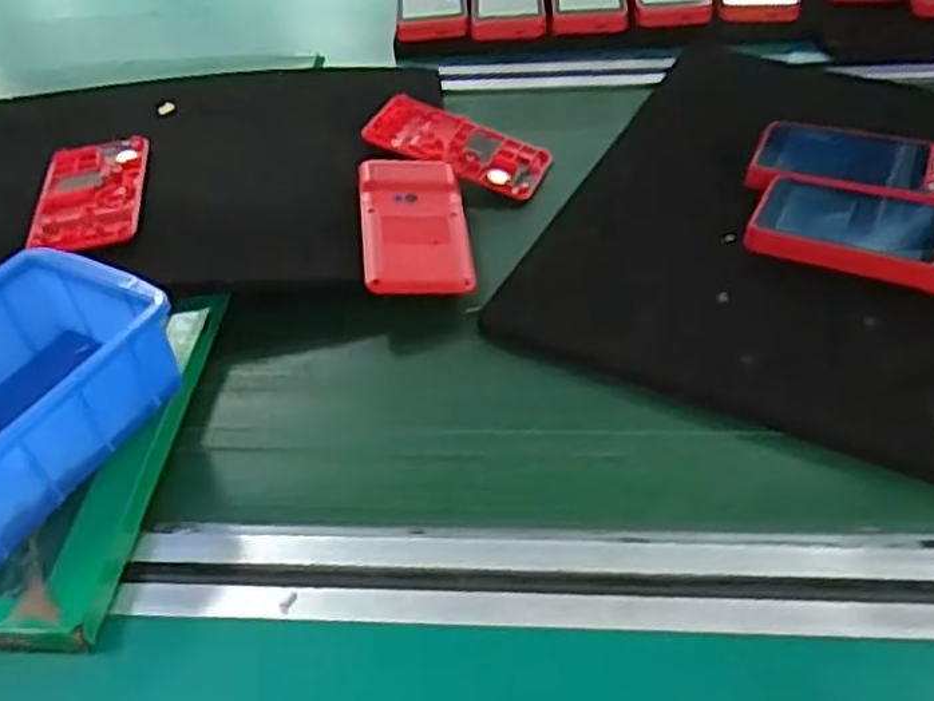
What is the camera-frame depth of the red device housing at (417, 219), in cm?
49.3
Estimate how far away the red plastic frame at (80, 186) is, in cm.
51.4
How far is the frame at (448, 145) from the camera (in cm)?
55.9
